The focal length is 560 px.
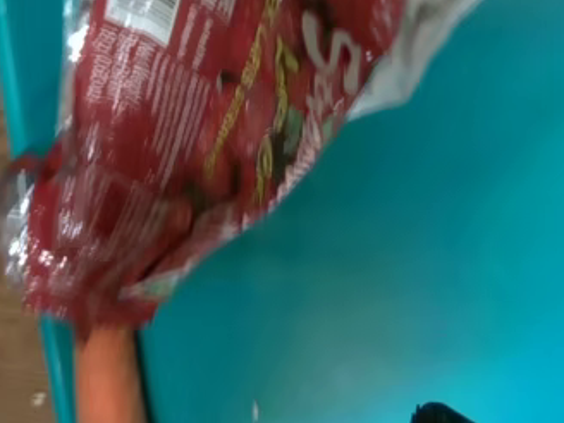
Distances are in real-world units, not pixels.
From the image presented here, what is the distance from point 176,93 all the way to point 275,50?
0.027 metres

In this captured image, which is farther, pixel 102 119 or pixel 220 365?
pixel 220 365

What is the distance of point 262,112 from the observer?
0.122 meters

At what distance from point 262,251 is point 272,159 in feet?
0.184

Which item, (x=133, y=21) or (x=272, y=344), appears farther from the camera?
(x=272, y=344)

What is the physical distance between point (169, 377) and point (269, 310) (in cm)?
4.8

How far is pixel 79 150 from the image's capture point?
14.1 cm

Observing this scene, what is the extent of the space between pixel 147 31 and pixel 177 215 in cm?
4.6

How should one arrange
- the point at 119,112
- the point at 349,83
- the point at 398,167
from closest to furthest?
the point at 349,83
the point at 119,112
the point at 398,167

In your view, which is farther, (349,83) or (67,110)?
(67,110)

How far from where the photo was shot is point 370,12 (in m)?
0.102

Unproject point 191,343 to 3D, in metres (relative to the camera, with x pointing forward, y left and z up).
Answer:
(0.189, 0.031, -0.045)

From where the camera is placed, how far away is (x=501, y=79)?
0.150 metres

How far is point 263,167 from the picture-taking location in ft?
0.412

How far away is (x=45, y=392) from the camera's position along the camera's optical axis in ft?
0.683

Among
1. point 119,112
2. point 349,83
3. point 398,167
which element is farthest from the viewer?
point 398,167

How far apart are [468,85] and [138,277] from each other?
102mm

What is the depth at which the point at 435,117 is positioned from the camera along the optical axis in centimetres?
15.5

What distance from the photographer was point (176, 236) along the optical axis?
0.477 ft

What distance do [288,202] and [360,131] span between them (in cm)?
2.9

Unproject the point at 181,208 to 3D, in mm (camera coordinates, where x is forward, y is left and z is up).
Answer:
(141, 26, 1)

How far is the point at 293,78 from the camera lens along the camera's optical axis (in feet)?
0.381

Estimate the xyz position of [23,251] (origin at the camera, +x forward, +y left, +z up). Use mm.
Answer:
(153, 75, -12)
